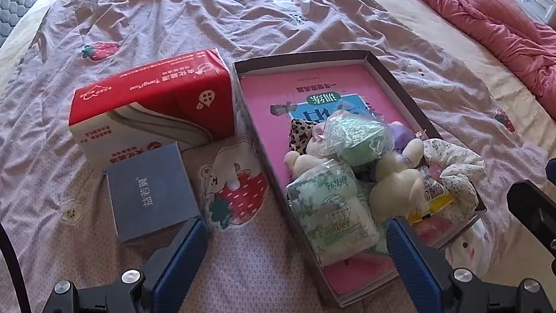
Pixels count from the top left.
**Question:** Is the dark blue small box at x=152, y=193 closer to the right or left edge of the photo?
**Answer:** left

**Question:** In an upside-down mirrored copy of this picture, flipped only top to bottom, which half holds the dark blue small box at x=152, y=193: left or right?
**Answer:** left

